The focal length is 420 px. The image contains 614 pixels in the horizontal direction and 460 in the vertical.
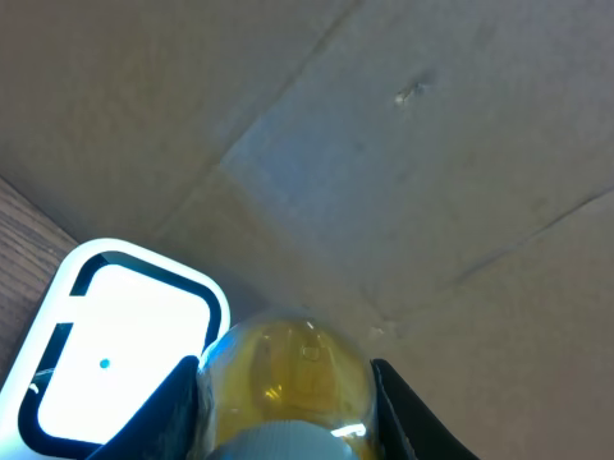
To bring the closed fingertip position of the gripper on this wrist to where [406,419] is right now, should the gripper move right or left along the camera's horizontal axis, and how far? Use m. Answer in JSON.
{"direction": "right", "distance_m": 0.018}

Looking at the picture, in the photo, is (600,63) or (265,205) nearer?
(600,63)

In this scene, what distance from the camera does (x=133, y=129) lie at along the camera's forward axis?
0.242 meters

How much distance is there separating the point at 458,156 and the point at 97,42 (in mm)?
202

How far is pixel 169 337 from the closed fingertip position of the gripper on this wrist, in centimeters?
11.1

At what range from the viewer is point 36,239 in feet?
0.857

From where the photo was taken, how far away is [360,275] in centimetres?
24.8

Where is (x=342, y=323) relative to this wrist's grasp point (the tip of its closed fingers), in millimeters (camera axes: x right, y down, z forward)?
(25, 26, 172)

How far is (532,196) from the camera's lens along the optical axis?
0.205m

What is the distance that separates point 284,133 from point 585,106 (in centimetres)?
14.0

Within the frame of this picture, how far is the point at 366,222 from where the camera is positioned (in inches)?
9.16

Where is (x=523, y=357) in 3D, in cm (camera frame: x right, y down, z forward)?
(12.7, 7.5, 24.5)

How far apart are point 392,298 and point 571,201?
106mm

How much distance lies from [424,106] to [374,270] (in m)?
0.096

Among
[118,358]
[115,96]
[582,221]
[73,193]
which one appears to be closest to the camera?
[118,358]

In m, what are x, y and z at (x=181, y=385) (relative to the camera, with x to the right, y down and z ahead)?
(-0.024, 0.029, 0.077)

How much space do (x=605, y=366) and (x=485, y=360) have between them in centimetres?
6.3

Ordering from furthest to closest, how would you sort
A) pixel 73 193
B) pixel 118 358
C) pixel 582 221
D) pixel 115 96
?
pixel 73 193 → pixel 115 96 → pixel 582 221 → pixel 118 358

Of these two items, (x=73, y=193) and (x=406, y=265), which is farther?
(x=73, y=193)

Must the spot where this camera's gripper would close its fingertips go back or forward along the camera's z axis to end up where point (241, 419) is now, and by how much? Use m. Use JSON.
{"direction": "back", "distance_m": 0.020}

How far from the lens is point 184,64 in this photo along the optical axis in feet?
0.715

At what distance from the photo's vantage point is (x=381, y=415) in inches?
2.99

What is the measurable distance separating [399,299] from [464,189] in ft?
0.251

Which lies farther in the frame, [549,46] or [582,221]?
[582,221]

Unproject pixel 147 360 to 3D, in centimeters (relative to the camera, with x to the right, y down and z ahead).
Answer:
(-6.9, 5.7, 17.8)

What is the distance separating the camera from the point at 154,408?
6.8cm

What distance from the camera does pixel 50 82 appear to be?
0.789ft
